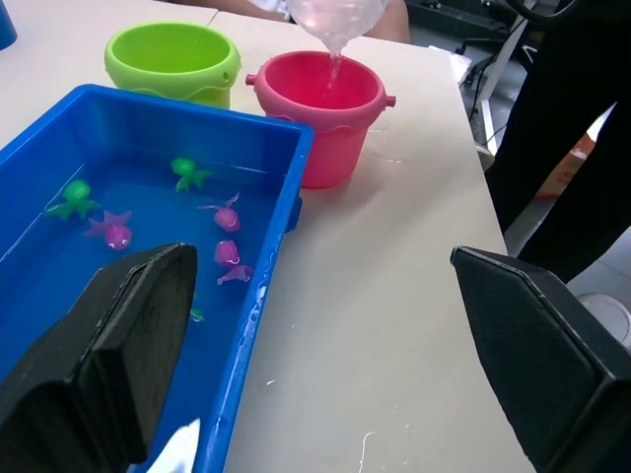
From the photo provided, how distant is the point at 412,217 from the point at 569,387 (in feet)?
1.068

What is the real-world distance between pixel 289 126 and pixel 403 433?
0.236 metres

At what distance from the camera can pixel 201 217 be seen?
0.316 m

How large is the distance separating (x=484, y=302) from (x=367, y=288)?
227 millimetres

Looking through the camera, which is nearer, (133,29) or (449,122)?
(133,29)

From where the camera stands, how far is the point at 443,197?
408mm

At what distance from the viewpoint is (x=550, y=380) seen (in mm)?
65

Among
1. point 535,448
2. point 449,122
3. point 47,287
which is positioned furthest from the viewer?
point 449,122

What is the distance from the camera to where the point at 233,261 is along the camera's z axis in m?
0.281

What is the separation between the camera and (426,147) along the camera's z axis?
472mm

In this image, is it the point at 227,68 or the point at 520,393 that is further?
the point at 227,68

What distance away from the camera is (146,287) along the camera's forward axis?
6.9 centimetres

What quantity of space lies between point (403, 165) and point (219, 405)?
1.138 feet

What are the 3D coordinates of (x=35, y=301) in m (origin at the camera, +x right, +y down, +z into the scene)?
(-0.180, 0.043, 0.247)

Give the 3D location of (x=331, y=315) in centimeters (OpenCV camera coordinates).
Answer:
(1.2, 6.0, 28.8)

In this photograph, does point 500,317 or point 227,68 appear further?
point 227,68

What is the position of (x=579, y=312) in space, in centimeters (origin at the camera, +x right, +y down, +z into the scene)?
(4.5, 1.3, 6.5)

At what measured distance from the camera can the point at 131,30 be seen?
0.366 m

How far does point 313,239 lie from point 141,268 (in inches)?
10.40

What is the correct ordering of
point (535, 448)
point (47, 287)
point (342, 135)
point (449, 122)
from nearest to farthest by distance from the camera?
point (535, 448) < point (47, 287) < point (342, 135) < point (449, 122)

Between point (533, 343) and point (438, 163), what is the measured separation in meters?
0.410

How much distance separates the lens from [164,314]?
0.075 metres

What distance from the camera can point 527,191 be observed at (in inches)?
35.19
